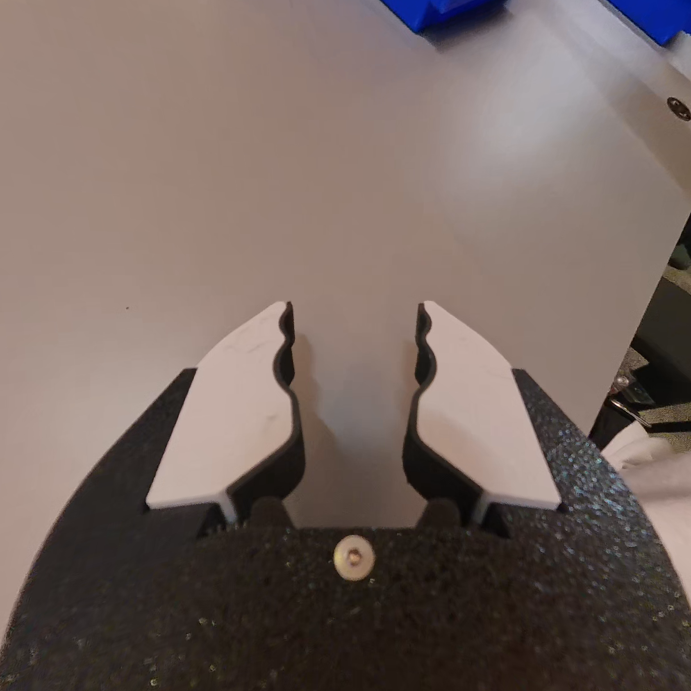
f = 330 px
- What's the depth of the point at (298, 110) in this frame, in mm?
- ~220 mm
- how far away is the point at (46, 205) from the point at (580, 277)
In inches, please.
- ~13 in
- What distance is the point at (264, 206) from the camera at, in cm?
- ~19 cm
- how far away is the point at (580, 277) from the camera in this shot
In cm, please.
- ~24 cm
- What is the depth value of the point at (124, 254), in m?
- ~0.17 m
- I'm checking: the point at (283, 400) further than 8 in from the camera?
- no
